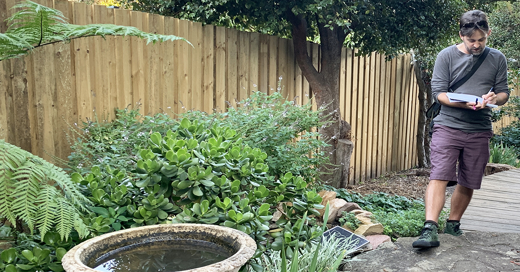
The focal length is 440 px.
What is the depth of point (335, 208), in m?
3.971
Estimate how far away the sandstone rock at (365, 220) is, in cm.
376.2
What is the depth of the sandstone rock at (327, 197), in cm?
423.4
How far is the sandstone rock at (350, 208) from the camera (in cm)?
409.4
